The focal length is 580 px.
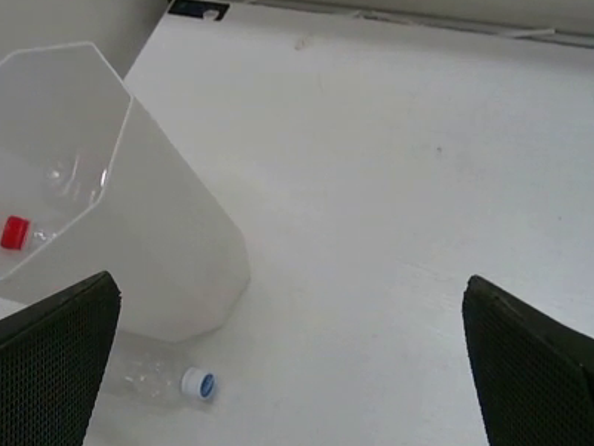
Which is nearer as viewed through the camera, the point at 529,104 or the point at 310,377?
the point at 310,377

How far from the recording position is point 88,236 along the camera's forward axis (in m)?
0.417

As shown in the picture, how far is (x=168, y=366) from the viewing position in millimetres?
656

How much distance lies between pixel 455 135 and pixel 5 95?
462 mm

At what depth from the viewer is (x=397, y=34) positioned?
2.454 feet

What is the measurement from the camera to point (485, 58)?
2.253 ft

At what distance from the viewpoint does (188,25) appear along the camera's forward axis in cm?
89.5

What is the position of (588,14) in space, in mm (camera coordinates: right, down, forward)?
(324, -231, 629)

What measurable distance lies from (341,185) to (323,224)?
0.052 metres

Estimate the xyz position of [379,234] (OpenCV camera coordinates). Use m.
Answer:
(0.092, 0.013, 0.637)

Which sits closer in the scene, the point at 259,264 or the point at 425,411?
the point at 425,411

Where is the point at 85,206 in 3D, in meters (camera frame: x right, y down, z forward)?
(-0.224, -0.017, 0.620)

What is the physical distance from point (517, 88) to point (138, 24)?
61.5 centimetres

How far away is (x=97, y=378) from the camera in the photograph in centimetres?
14.0

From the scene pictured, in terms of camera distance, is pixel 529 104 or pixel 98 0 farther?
pixel 98 0

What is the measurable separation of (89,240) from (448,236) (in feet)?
1.186

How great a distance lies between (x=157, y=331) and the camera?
596mm

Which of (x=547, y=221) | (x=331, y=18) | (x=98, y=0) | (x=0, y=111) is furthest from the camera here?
(x=98, y=0)

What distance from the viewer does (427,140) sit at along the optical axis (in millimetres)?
667

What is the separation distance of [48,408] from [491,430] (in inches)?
3.65

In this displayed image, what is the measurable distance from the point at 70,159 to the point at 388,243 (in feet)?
1.116

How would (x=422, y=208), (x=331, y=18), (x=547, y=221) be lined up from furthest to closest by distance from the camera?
(x=331, y=18) → (x=422, y=208) → (x=547, y=221)

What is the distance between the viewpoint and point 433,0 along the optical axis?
72.3cm
